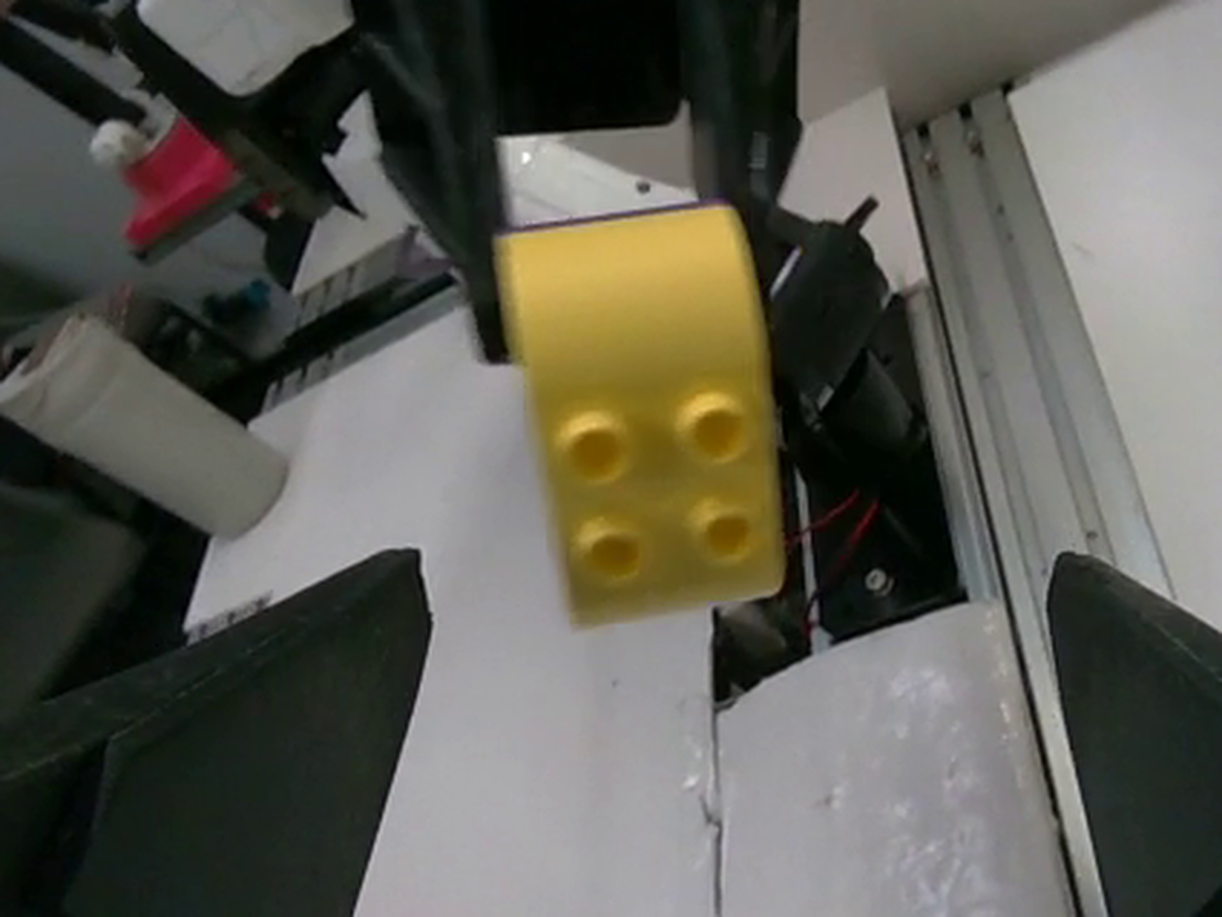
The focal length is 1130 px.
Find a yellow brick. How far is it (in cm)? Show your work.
Location: (645, 421)
Edges: (617, 219), (686, 606)
Size in pixels = √((686 − 617)² + (606 − 219)²) = 393 px
Real size ≈ 5.4 cm
Distance = focal length × real size ÷ size in pixels = 1130 × 5.4 ÷ 393 = 15.5 cm
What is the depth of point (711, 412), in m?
0.15
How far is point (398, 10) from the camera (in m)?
0.17
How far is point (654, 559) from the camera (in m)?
0.15
